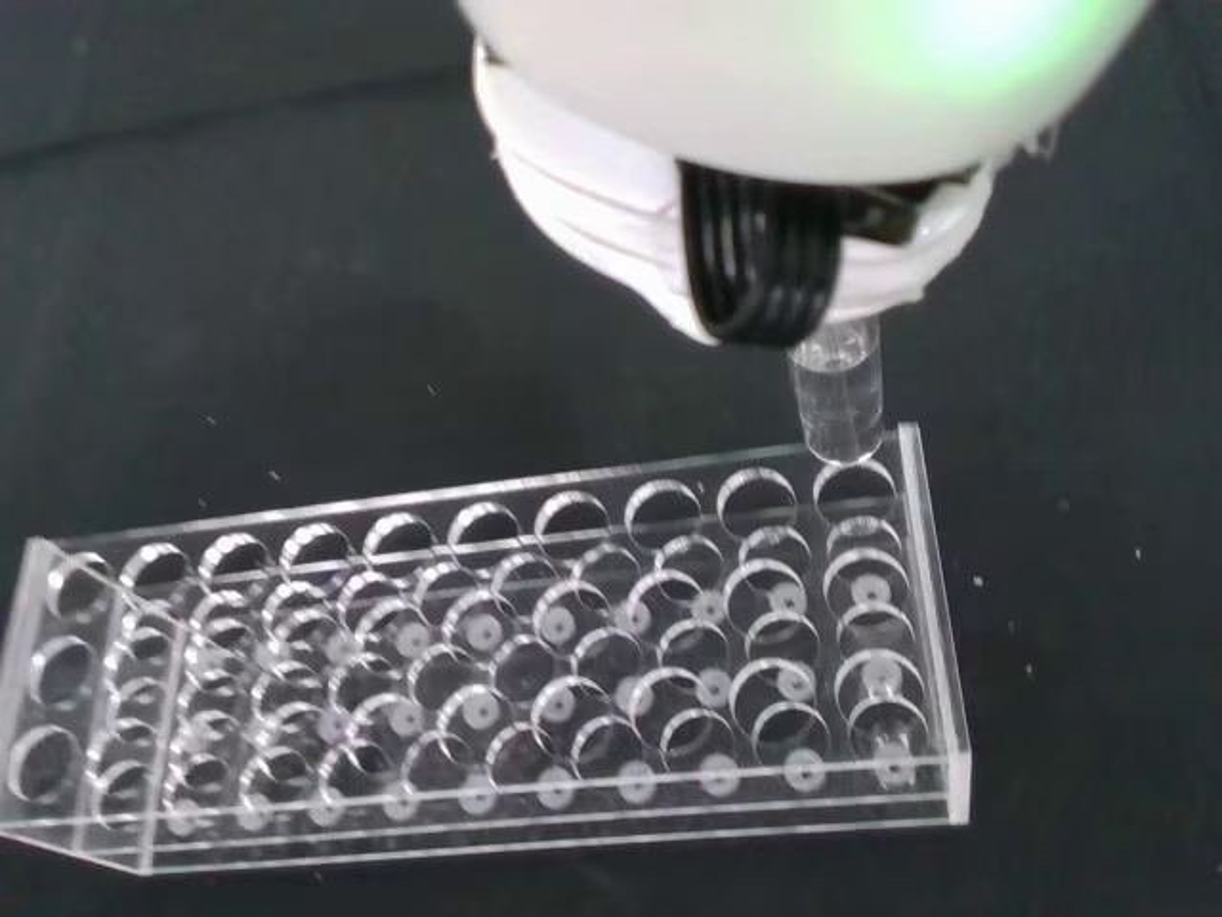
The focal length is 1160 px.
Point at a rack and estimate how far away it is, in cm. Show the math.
Position in the image: (495, 658)
Opposite edges: (466, 487), (489, 851)
Size in the image = √((489 - 466)² + (851 - 487)²) = 365 px
Real size ≈ 11.9 cm
Depth = focal length × real size / size in the image = 1160 × 11.9 / 365 = 37.8 cm
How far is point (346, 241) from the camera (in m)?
0.461
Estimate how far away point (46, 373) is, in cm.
46.6
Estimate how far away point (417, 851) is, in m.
0.344
